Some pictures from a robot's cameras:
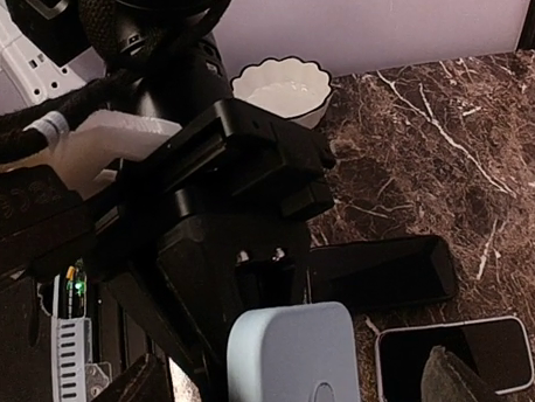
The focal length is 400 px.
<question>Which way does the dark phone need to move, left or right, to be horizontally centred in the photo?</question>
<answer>left</answer>
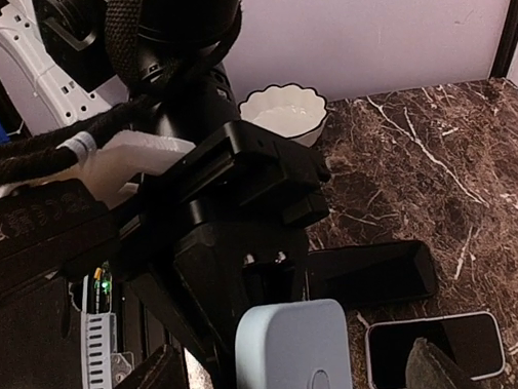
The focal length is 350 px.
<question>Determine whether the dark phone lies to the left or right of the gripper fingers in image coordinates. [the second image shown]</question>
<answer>right</answer>
